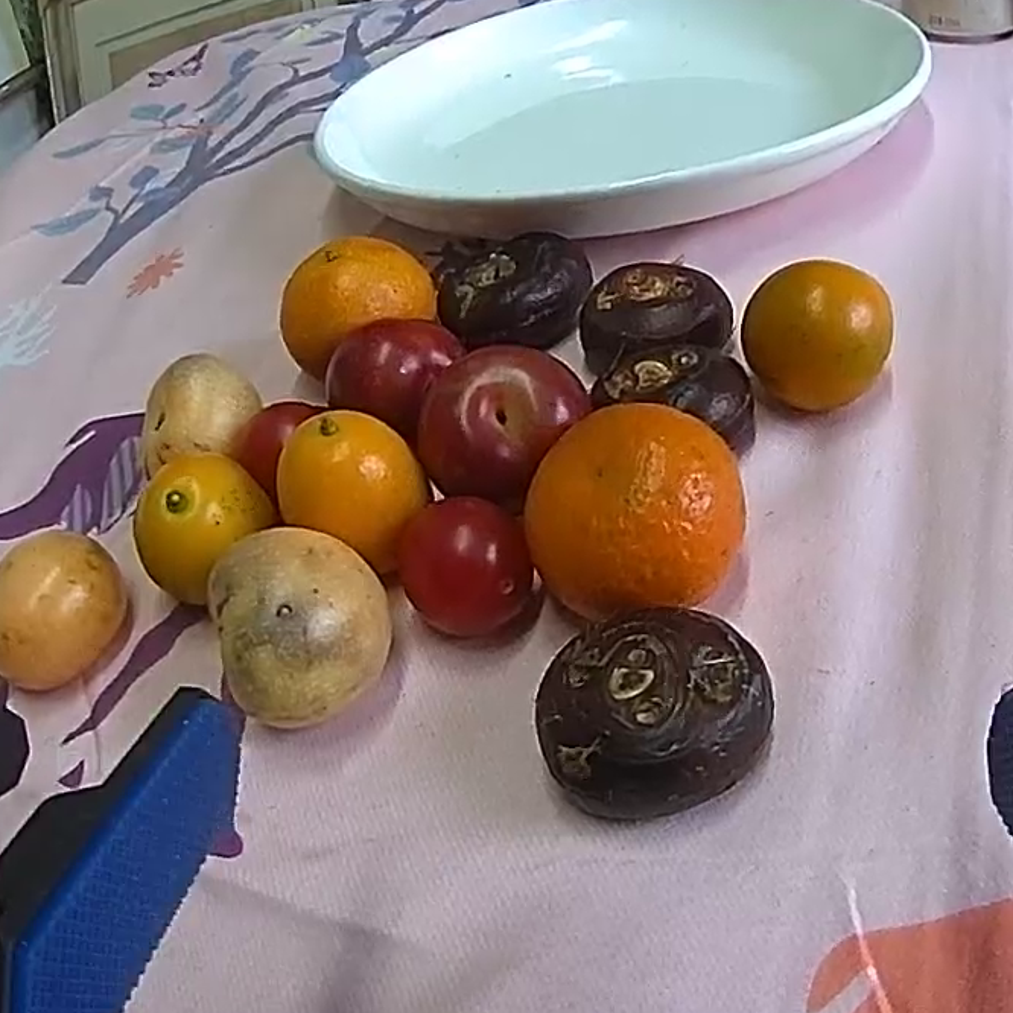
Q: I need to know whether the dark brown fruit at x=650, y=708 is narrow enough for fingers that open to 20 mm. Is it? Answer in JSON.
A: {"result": false}
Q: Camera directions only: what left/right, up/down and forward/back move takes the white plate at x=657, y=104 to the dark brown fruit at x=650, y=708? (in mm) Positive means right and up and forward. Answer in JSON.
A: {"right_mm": -12, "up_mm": -194, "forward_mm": -247}
